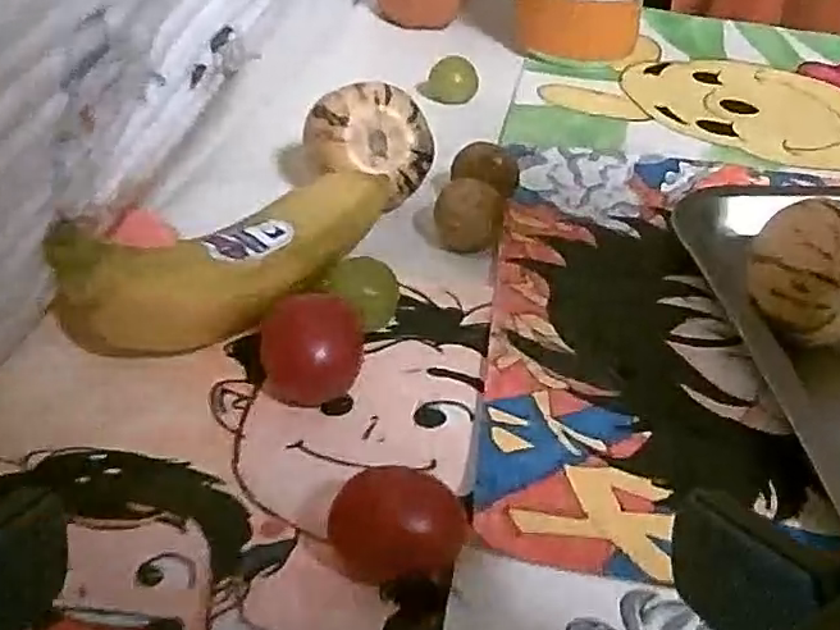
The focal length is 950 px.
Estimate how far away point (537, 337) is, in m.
0.31
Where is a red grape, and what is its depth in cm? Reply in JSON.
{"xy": [396, 524], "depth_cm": 21.2}
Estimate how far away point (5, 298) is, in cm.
23.7
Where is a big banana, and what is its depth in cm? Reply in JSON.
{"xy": [220, 265], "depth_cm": 28.5}
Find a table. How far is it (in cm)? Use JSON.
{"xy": [566, 611], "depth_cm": 20.6}
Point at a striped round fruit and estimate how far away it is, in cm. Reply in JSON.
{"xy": [822, 287], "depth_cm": 29.1}
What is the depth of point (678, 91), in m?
0.54
